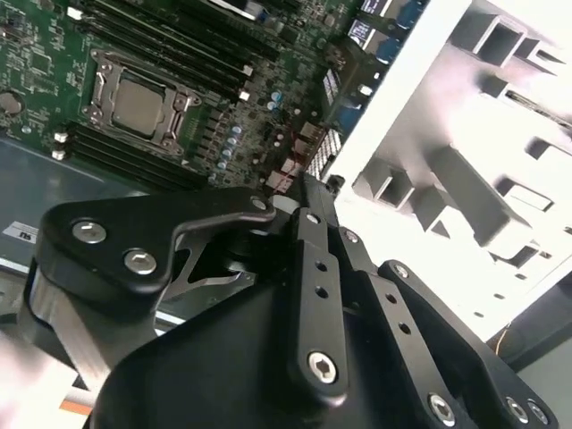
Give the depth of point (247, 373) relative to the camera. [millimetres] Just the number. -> 65
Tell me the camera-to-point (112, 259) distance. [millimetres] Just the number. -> 71
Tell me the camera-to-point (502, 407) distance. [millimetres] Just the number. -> 79
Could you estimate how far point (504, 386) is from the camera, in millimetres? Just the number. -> 85
